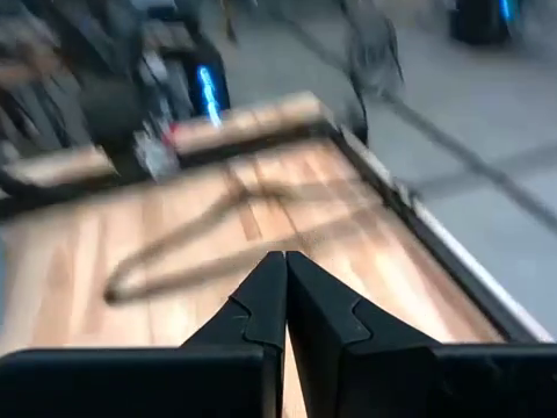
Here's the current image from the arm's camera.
Operator: From the camera, how far is the spot at pixel 108,70?
Robot: Measured from the camera, the spot at pixel 108,70 is 339 mm away.
Operator: From the camera, how far is the spot at pixel 544,98?
Robot: Measured from the camera, the spot at pixel 544,98 is 2474 mm away.
Operator: From the camera, how far is the spot at pixel 77,325?
Robot: Measured from the camera, the spot at pixel 77,325 is 442 mm away.
Operator: From the camera, how far is the spot at pixel 508,36?
Robot: Measured from the camera, the spot at pixel 508,36 is 3018 mm away.
Operator: From the camera, how far is the spot at pixel 333,370?
Robot: Measured from the camera, the spot at pixel 333,370 is 69 mm away.
